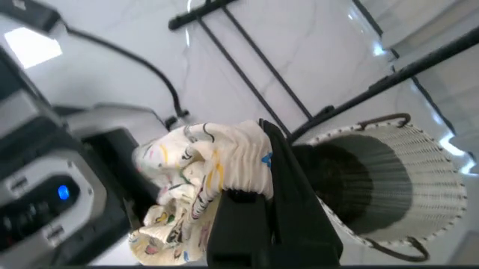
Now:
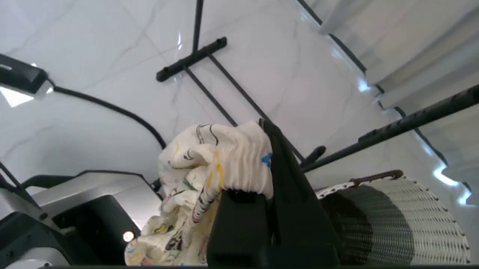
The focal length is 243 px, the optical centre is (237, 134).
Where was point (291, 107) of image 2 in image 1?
[302, 66]
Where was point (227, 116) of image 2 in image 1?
[238, 69]
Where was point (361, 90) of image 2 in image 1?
[375, 54]
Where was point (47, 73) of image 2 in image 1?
[60, 13]
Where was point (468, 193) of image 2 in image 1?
[473, 163]
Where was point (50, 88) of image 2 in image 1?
[64, 28]
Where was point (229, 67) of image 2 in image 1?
[242, 21]
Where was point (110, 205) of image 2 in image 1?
[123, 136]
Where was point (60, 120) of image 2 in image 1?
[74, 62]
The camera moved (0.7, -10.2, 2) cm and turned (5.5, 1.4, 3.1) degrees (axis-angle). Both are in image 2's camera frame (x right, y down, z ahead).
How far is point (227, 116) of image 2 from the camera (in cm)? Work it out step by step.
Same point in image 1: (238, 69)
Lens distortion: small
With the camera's turn undone = (238, 69) rotated by (-5.5, -1.4, -3.1) degrees = (229, 94)
Shift in y = 94 - 116 = -22 px
Pixels from centre = 94 - 134 = -40 px
Depth = (focal length * move down - pixels from centre * move ahead) / shift = (243 * (-10.2) - (-40) * 2) / (-22) = (-2478.6 - (-80)) / (-22) = -2398.6 / (-22) = 109.0 cm
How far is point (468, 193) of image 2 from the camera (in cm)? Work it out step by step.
Same point in image 1: (473, 163)
Lens distortion: too large to triangulate
Estimated depth ≈ 125.9 cm
